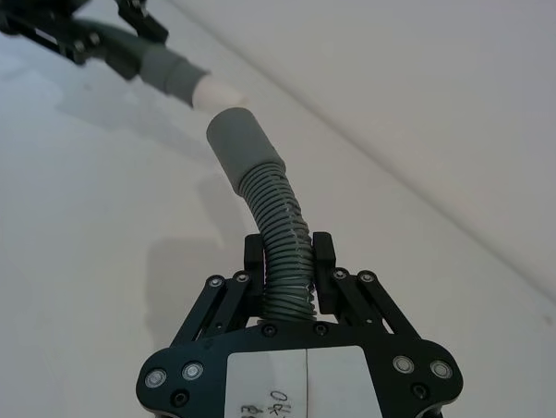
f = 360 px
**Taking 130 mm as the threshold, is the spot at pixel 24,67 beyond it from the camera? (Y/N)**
Y

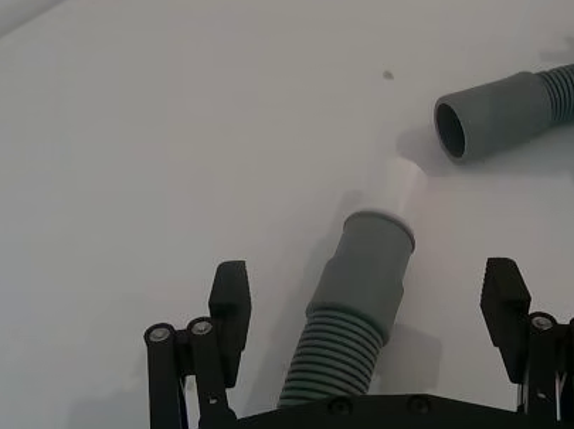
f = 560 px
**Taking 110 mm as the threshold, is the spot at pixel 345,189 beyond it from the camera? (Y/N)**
Y

